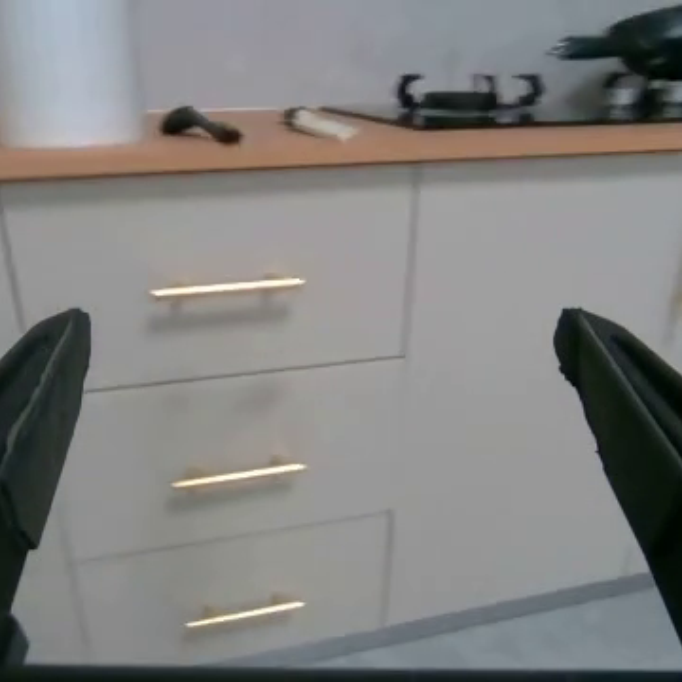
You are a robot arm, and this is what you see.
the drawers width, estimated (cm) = 21
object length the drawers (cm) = 39
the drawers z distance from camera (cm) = 63
